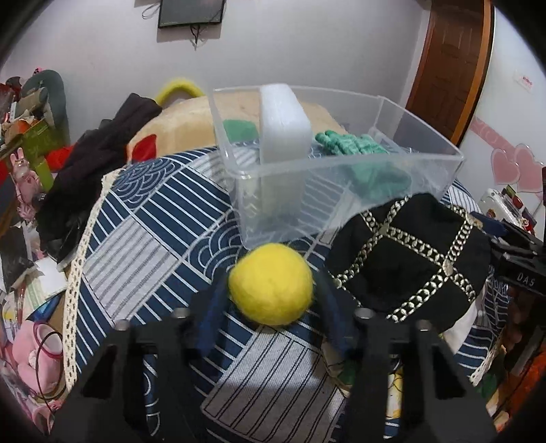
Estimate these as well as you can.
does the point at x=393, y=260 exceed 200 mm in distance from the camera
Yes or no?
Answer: no
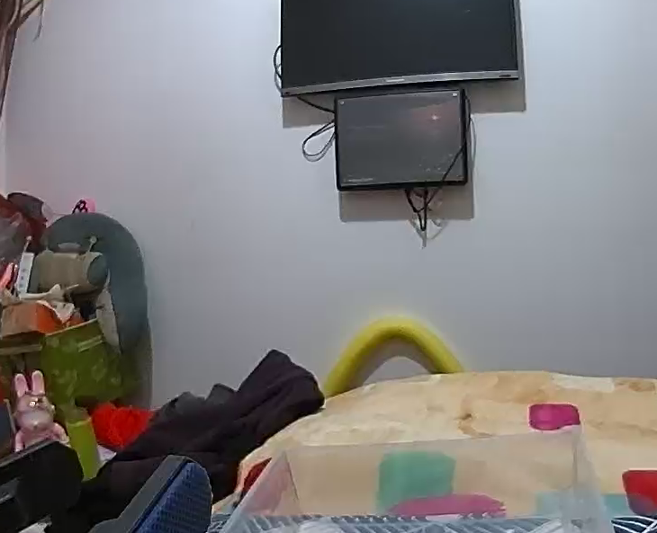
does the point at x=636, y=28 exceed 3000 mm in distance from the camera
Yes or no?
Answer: no
